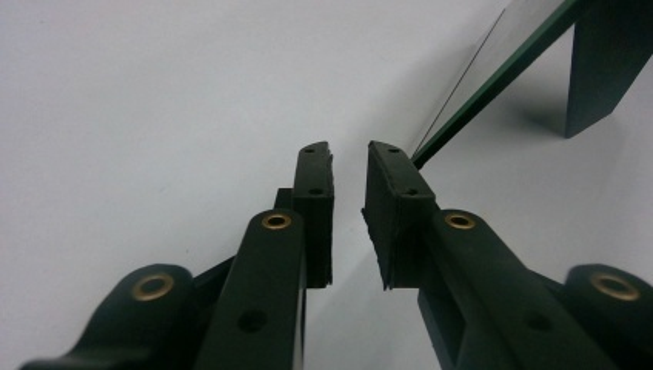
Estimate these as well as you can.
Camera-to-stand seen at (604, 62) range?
The camera is 0.155 metres from the stand seen at (604, 62).
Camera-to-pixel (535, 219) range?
The camera is 0.163 metres from pixel (535, 219).
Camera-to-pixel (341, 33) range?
The camera is 0.245 metres from pixel (341, 33).
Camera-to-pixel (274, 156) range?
The camera is 0.173 metres from pixel (274, 156).
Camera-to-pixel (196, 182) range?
The camera is 0.160 metres from pixel (196, 182).
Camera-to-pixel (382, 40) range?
The camera is 0.243 metres from pixel (382, 40).
